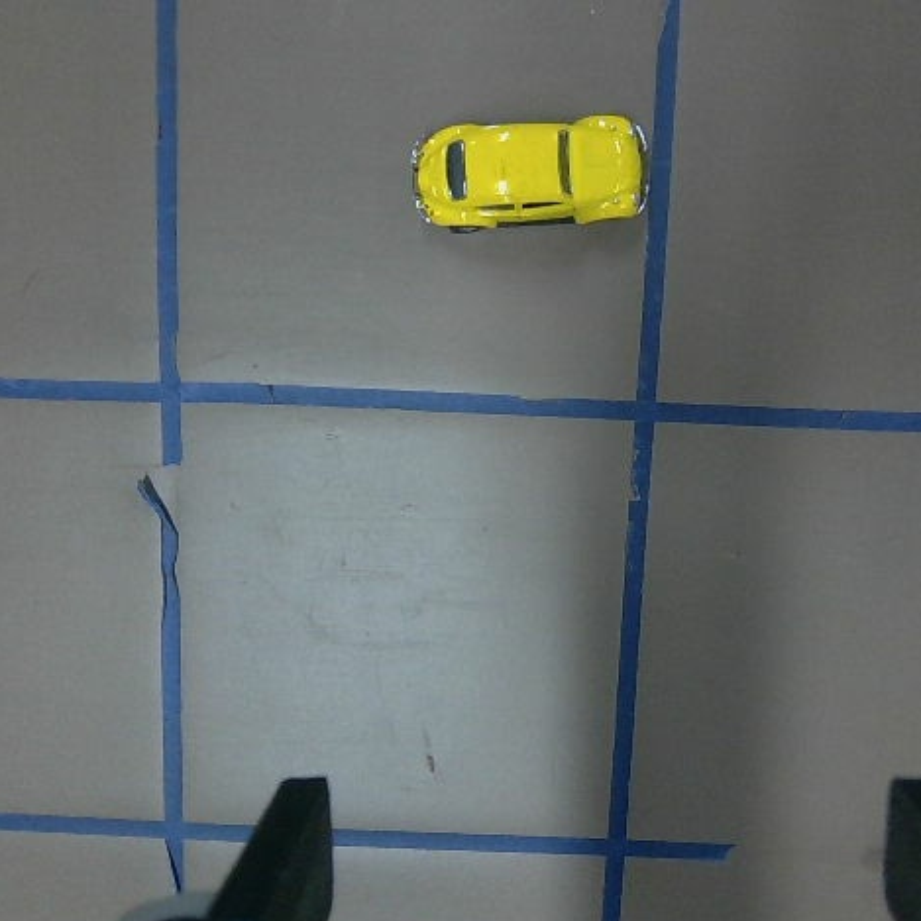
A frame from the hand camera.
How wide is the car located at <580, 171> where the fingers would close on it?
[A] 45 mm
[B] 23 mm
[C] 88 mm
A
